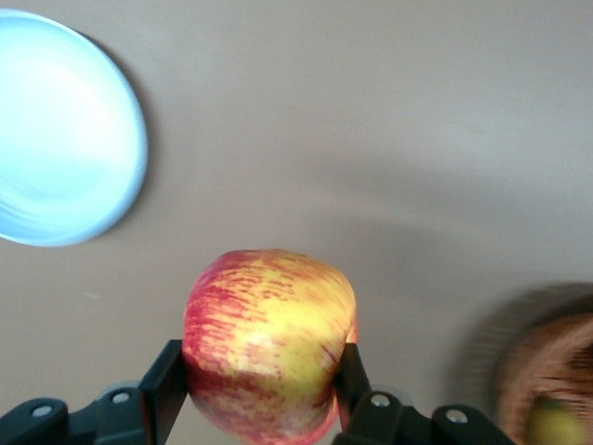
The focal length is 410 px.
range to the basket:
0.451 m
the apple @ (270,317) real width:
0.056 m
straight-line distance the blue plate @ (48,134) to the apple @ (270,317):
0.335 m
